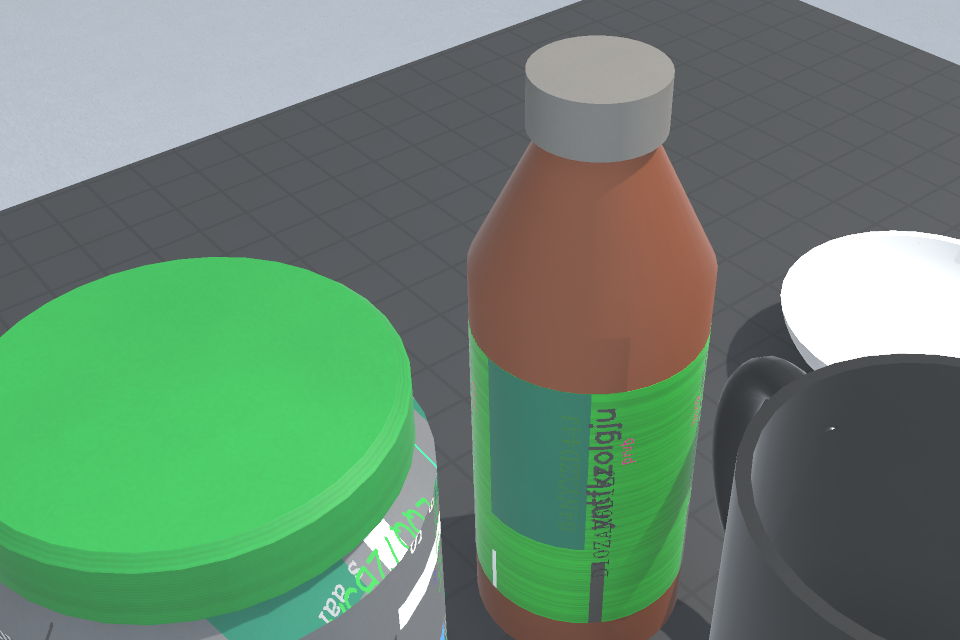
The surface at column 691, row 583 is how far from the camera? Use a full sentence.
Along the camera's viewing axis, the surface at column 691, row 583 is 34 centimeters out.
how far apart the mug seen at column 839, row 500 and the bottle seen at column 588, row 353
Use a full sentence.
The mug seen at column 839, row 500 and the bottle seen at column 588, row 353 sit about 7 centimeters from each other.
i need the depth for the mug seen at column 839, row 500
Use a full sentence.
The scene depth at the mug seen at column 839, row 500 is 28 centimeters.
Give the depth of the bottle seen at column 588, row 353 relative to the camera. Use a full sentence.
The picture puts the bottle seen at column 588, row 353 at a depth of 26 centimeters.
